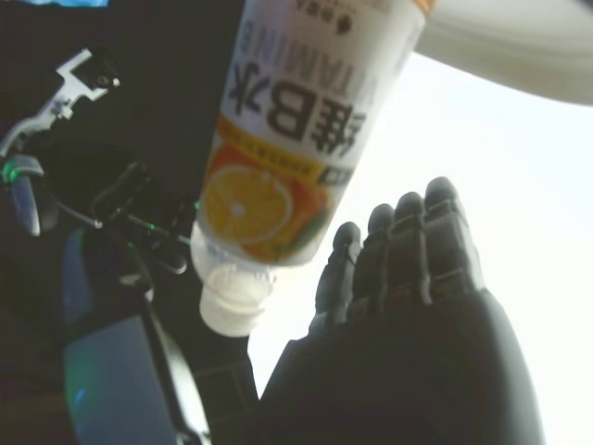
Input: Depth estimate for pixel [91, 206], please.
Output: Measured from the camera, pixel [91, 206] is 10.9 inches away.
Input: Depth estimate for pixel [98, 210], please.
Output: Measured from the camera, pixel [98, 210] is 11.0 inches away.
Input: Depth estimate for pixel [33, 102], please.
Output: Measured from the camera, pixel [33, 102] is 11.4 inches away.
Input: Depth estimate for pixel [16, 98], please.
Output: Measured from the camera, pixel [16, 98] is 11.2 inches away.
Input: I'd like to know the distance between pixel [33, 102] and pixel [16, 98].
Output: Pixel [33, 102] and pixel [16, 98] sit about 0.6 inches from each other.
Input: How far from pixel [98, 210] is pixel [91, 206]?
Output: The distance of pixel [91, 206] from pixel [98, 210] is about 0.3 inches.
